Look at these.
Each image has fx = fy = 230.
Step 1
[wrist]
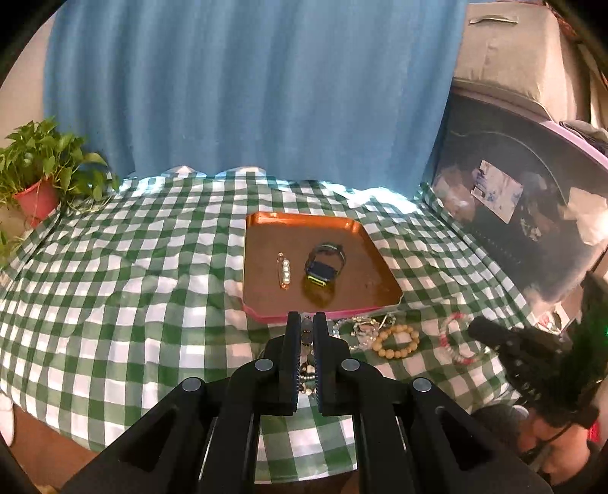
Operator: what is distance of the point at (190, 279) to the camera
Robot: 32.2 cm.
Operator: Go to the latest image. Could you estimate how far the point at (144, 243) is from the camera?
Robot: 37.4 cm.
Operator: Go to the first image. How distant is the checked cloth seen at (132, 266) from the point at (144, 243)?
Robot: 7.5 cm.
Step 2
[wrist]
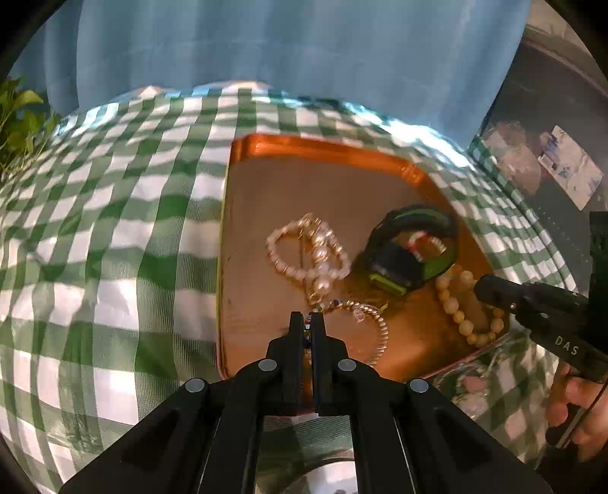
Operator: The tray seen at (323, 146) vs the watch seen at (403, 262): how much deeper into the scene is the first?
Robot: 9.1 cm.
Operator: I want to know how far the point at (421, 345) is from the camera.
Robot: 14.5 cm.
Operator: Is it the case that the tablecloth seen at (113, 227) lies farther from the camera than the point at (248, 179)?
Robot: No.
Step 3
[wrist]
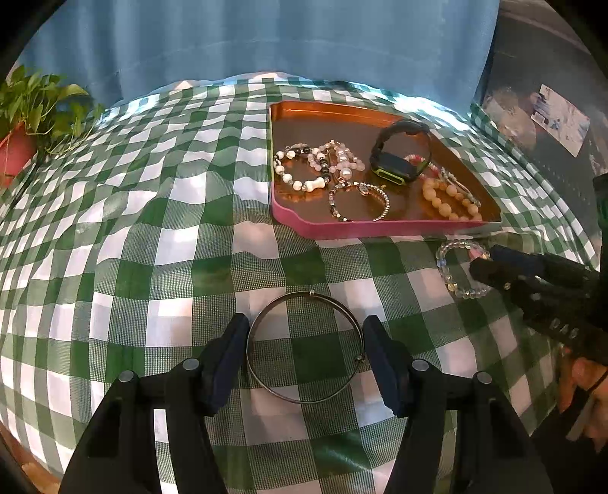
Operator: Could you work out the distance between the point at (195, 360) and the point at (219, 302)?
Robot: 6.1 cm.
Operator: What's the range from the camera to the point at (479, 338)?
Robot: 12.8 cm.
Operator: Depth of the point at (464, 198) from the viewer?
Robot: 21.0 cm.
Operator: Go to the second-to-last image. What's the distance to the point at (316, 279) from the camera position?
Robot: 15.2 cm.
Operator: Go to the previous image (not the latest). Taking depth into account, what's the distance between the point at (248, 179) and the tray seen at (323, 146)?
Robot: 10.6 cm.
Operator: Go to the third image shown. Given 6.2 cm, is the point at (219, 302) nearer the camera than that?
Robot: No.
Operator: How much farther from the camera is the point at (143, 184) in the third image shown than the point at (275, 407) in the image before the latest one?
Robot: 12.5 cm.
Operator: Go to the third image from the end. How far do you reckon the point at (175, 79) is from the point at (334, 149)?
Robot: 47.8 cm.
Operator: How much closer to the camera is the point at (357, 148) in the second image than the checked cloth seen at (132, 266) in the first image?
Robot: 5.1 cm.
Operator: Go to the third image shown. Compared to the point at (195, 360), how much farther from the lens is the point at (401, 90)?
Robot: 32.5 cm.
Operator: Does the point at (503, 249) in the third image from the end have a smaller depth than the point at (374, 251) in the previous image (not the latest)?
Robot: No.
